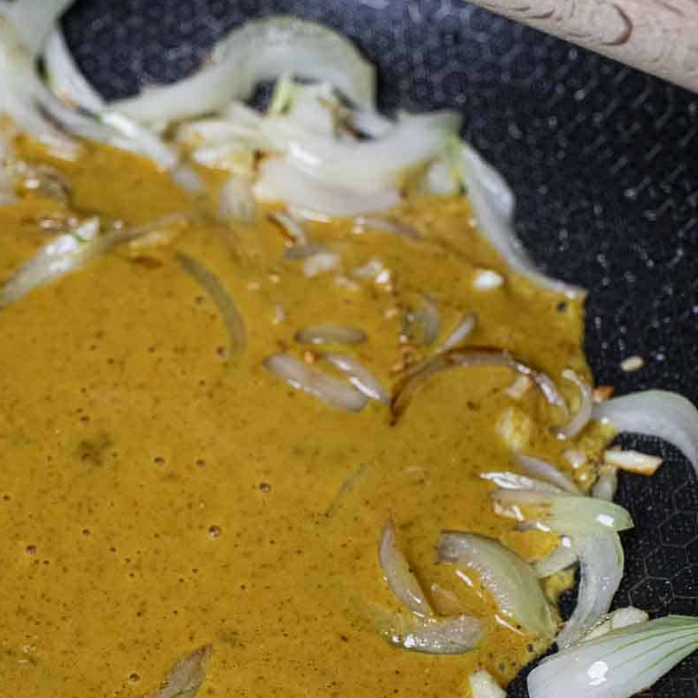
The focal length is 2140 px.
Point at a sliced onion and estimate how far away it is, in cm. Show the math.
Pixel: (258, 66)
Edge pixels: (116, 104), (357, 50)
Size in pixels = √((357 - 116)² + (104 - 50)²) = 247 px
Actual size ≈ 5.5 cm
Depth = focal length × actual size / size in pixels = 2140 × 5.5 / 247 = 47.7 cm
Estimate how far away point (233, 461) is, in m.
0.428
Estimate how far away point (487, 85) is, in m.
0.473
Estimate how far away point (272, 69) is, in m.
0.480
